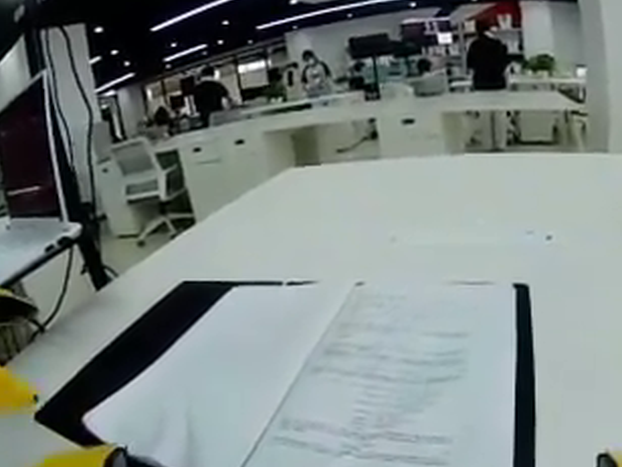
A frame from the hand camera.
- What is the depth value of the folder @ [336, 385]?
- 0.337 metres.
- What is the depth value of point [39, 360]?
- 0.498 metres.
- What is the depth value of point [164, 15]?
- 5.252 metres.
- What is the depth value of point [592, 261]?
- 0.443 metres.
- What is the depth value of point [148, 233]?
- 3.453 metres.
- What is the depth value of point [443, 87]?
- 3.832 metres.
